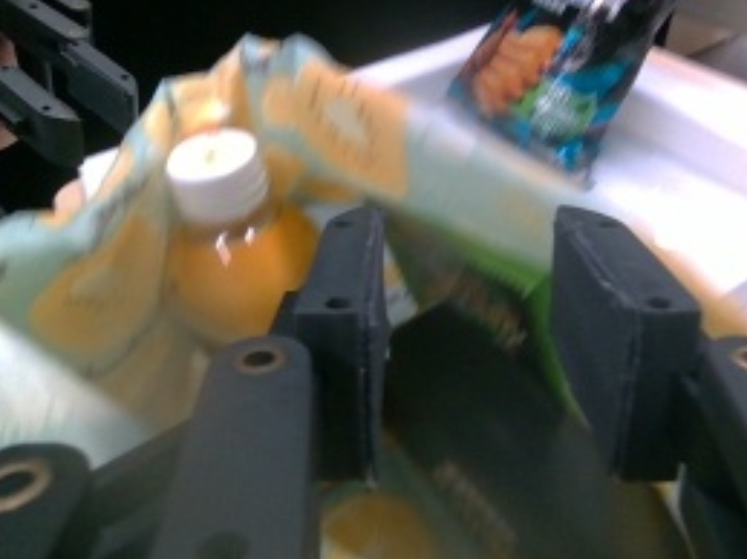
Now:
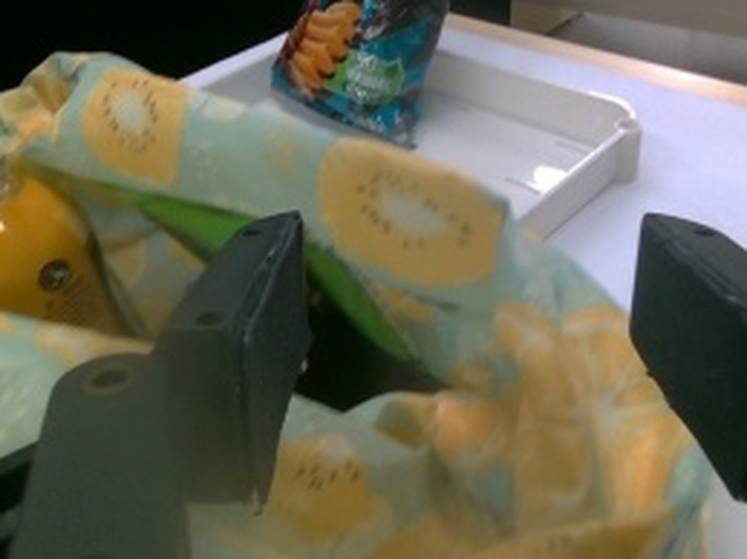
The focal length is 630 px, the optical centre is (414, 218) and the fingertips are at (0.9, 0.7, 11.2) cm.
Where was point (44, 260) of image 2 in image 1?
[288, 288]
